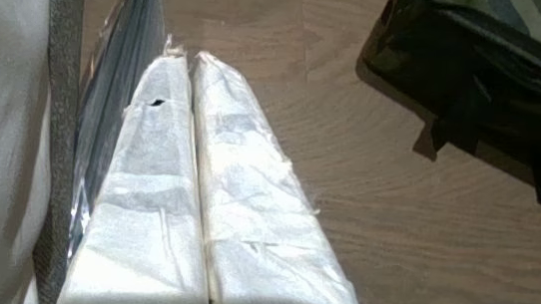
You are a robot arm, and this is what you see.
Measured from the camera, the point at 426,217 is 75 cm away.
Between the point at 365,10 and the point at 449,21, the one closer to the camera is the point at 449,21.
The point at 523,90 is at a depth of 65 cm.
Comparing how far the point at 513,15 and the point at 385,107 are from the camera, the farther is the point at 385,107.
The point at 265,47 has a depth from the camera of 77 cm.
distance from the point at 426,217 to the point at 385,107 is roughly 13 cm
